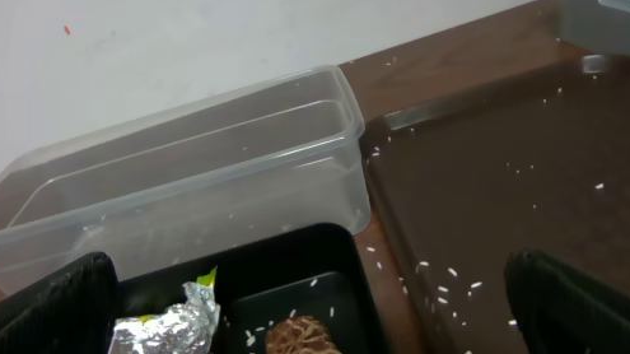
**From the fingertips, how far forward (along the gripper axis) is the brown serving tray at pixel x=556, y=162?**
21.6 centimetres

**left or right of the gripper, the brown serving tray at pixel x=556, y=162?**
Right

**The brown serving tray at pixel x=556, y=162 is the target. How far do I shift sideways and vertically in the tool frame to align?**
19.9 centimetres to the right, then 10.2 centimetres down

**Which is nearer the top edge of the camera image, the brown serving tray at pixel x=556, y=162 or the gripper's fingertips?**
The brown serving tray at pixel x=556, y=162

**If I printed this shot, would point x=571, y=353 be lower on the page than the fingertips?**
Yes

